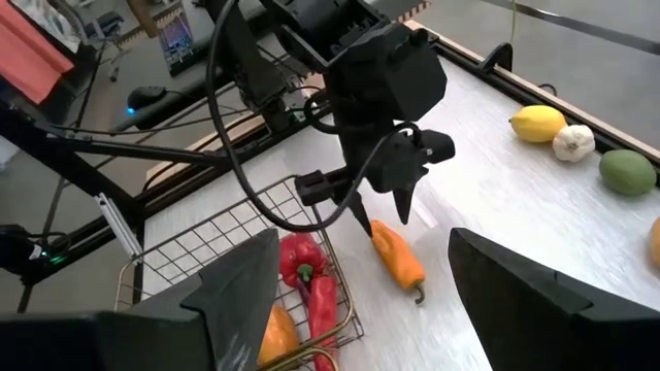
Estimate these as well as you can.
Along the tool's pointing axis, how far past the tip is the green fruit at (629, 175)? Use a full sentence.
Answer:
The forward offset of the green fruit at (629, 175) from the gripper's fingertips along the tool axis is 27.7 centimeters.
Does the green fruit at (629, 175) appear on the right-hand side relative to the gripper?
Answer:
Yes
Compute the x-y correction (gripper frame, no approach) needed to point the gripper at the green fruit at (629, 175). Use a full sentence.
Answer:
The in-plane displacement from the gripper axis to the green fruit at (629, 175) amounts to 33.8 centimeters right and 6.7 centimeters down.
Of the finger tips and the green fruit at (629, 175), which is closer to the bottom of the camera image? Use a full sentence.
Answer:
The finger tips are nearer the bottom of the camera image than the green fruit at (629, 175).
